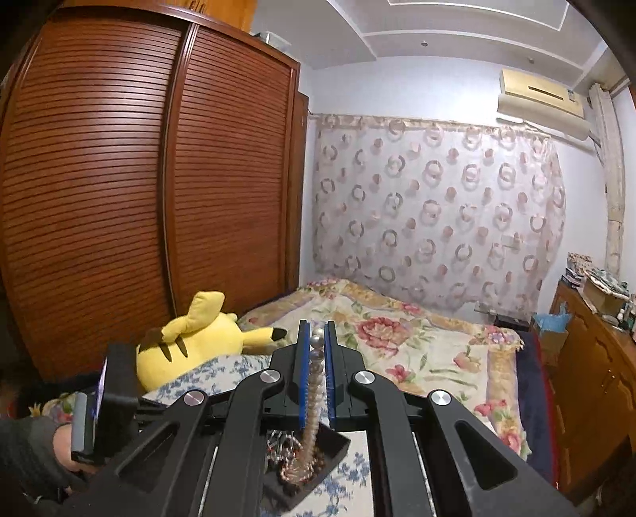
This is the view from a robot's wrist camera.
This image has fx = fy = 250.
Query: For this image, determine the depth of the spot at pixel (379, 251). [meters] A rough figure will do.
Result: 2.12
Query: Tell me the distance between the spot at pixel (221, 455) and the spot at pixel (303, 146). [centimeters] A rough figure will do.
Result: 230
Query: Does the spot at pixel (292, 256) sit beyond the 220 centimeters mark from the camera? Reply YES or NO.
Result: NO
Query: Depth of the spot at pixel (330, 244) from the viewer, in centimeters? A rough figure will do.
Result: 237
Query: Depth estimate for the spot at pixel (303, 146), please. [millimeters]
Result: 2028
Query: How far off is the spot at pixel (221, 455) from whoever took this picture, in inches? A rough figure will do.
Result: 2
